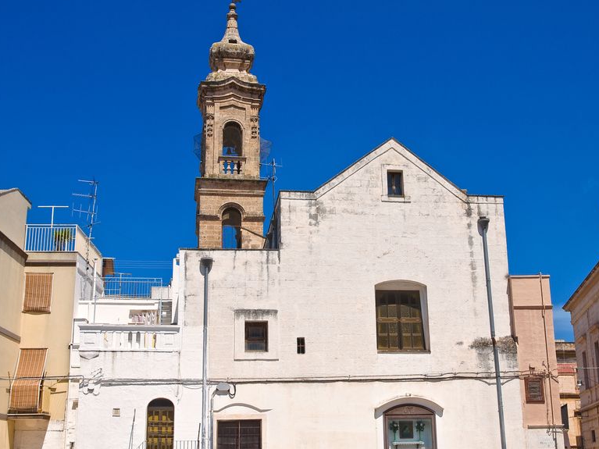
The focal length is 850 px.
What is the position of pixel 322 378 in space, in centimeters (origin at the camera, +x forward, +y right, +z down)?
(2633, 70, 476)

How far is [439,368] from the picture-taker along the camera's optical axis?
26.9 m

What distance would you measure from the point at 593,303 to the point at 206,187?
19018 mm

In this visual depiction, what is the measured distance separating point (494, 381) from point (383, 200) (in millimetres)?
6867

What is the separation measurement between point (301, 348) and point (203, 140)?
55.8 feet

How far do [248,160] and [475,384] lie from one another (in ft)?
57.2

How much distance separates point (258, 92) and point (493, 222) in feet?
53.6

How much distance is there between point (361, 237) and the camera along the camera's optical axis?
27.9 m

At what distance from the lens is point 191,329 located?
2636 centimetres

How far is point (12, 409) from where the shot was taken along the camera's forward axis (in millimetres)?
26925

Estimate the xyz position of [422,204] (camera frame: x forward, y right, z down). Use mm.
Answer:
(28522, 4131, -685)

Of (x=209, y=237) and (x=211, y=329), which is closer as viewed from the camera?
(x=211, y=329)

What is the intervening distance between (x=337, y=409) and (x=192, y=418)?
4425mm

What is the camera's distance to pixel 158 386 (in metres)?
25.8

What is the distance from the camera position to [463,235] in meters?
28.3

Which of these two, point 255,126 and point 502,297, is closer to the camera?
point 502,297

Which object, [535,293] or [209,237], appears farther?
[209,237]

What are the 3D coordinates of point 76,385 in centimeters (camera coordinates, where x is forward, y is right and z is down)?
(2634, -687, 496)

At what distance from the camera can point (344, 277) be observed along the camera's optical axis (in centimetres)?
2745

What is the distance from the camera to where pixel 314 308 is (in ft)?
88.6

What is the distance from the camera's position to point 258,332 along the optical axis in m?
26.7
